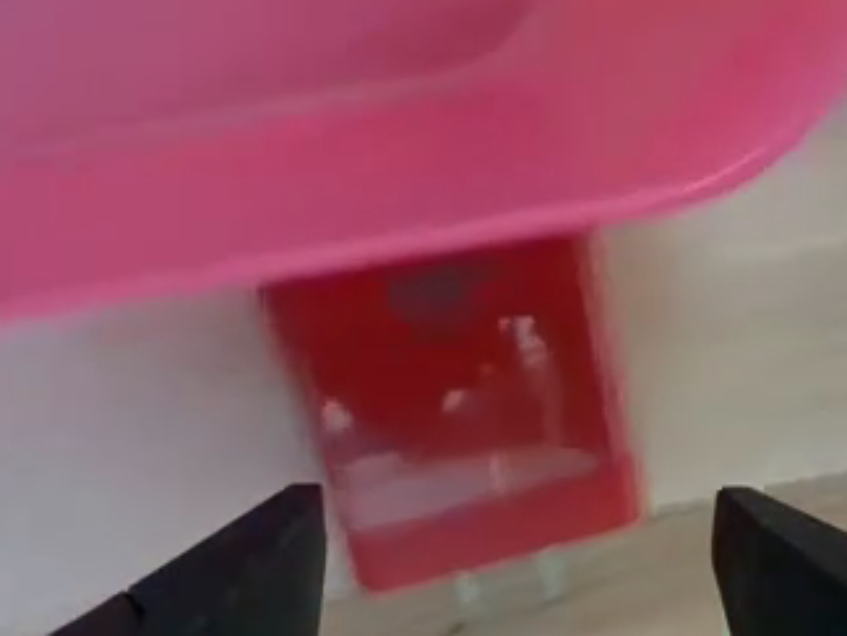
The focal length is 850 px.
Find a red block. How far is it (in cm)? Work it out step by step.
Pixel: (457, 402)
Opposite edges: (313, 440), (612, 384)
Apparent size = √((612 − 313)² + (440 − 384)²) = 304 px
Real size ≈ 4.2 cm
Depth = focal length × real size ÷ apparent size = 850 × 4.2 ÷ 304 = 11.7 cm
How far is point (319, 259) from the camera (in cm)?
7.1
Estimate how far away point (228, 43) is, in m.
0.120
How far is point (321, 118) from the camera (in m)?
0.123
